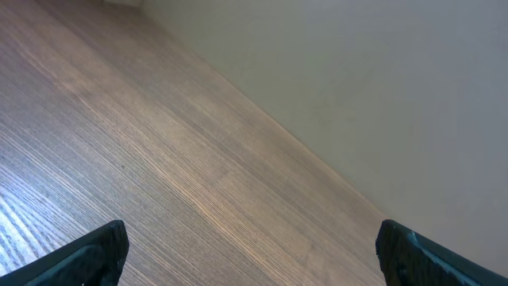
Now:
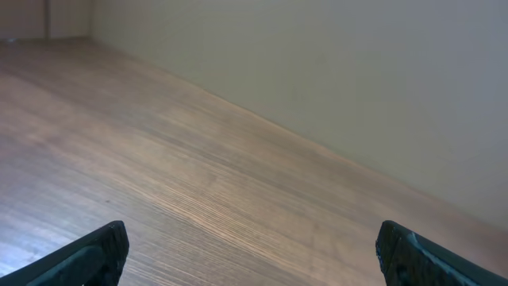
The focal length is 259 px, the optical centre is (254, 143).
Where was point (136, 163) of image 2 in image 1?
[156, 137]
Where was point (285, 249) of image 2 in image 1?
[278, 261]
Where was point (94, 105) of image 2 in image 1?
[130, 72]
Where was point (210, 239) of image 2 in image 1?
[210, 230]
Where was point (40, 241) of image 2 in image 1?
[53, 186]
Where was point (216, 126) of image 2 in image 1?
[237, 124]
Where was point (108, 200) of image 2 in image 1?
[123, 165]
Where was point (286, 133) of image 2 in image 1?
[301, 149]
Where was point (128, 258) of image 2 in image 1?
[130, 226]
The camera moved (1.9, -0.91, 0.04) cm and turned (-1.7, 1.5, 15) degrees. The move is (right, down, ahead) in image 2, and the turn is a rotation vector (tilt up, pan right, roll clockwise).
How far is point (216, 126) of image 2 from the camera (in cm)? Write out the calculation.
Match in image 1: (237, 124)
Lens distortion: small
With the camera's turn undone = (237, 124) rotated by (1.7, -1.5, -15) degrees = (225, 122)
Disparity in x = 225 - 216 = 9 px, too small to triangulate
Estimated depth: about 51.5 cm
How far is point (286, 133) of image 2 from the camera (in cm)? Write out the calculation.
Match in image 1: (301, 149)
Lens distortion: small
With the camera's turn undone = (301, 149) rotated by (1.7, -1.5, -15) degrees = (293, 130)
Disparity in x = 293 - 286 = 7 px, too small to triangulate
Estimated depth: about 61.1 cm
